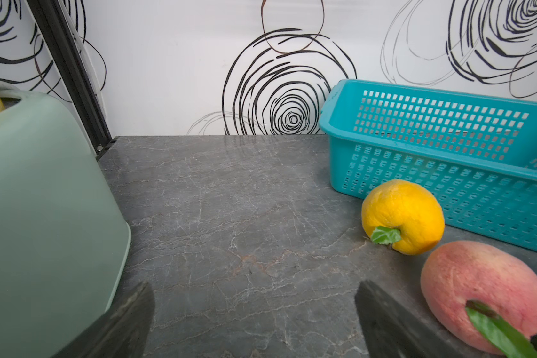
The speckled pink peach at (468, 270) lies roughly 18.2 cm from the fingertips.
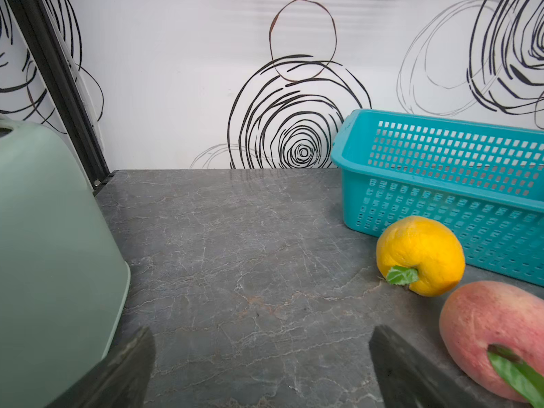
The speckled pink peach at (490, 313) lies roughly 18.1 cm from the fingertips.
